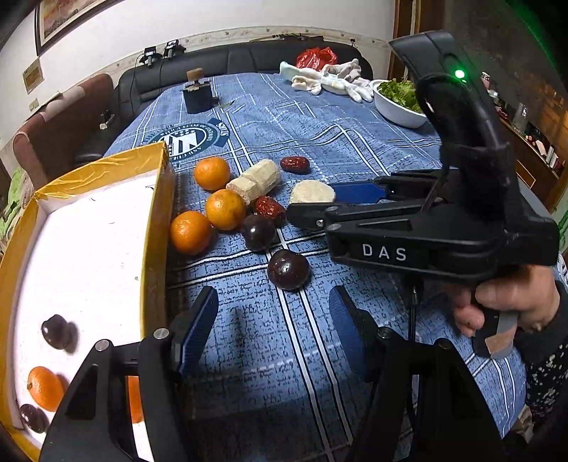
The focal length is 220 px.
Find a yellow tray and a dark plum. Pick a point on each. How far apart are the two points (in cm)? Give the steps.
Yellow tray: at (156, 213), depth ≈ 13.8 cm
Dark plum: at (288, 268), depth ≈ 13.7 cm
Offset in the image plane ≈ 9.9 cm
Depth offset = 13.8 - 13.7 = 0.1 cm
Distance = sqrt(offset in the image plane^2 + depth offset^2) = sqrt(9.9^2 + 0.1^2) = 9.9 cm
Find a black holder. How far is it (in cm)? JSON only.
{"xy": [199, 94], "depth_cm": 33.9}
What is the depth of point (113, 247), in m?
0.160
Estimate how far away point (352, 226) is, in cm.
9.4
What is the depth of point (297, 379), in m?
0.107
